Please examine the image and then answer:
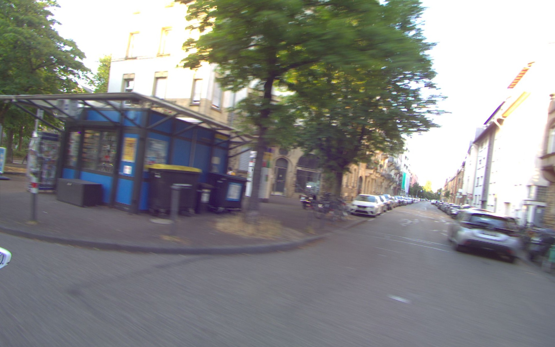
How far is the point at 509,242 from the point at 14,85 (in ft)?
65.0

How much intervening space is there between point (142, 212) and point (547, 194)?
29.4 metres

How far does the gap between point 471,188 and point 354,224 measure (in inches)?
1884

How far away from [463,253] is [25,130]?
42871 mm

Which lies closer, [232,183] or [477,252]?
[232,183]

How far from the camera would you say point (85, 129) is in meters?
8.29

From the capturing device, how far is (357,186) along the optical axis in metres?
34.3

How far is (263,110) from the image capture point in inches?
295

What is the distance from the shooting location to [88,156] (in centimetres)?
870

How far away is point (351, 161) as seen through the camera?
14888 mm

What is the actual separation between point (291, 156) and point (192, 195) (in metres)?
16.6

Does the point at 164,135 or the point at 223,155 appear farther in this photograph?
the point at 223,155

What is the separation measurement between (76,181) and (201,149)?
349 cm

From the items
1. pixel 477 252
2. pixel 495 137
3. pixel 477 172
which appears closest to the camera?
pixel 477 252

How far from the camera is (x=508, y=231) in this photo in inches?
355

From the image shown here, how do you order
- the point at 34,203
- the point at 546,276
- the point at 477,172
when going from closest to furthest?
the point at 34,203
the point at 546,276
the point at 477,172

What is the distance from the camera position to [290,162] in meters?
24.0

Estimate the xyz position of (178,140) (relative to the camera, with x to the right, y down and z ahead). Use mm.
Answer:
(-2928, -1152, 8355)

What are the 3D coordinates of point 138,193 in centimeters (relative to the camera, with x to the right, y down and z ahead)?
(-361, 29, 733)

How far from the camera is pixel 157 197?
7286mm

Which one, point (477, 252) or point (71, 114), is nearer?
point (71, 114)

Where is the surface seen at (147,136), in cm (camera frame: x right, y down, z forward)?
(-334, -110, 726)

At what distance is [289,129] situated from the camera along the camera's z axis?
7199mm
